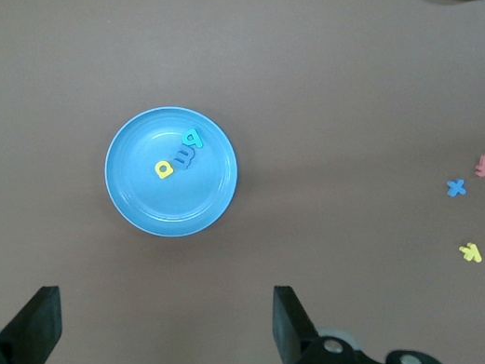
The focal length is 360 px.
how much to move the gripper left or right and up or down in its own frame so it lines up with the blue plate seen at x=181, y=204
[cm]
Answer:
1 left, 4 down
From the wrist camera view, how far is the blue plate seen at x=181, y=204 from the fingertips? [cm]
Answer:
40
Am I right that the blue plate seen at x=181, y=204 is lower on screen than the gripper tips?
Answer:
no
